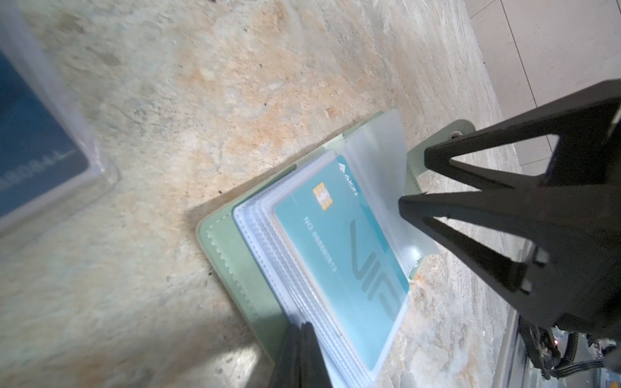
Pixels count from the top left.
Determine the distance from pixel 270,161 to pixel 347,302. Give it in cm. 7
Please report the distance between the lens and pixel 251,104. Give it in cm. 11
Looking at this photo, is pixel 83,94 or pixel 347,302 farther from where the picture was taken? pixel 347,302
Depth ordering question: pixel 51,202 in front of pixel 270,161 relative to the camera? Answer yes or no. yes
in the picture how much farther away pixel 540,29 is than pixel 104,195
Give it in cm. 43
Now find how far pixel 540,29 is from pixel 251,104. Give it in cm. 67
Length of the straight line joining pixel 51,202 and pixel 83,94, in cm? 4
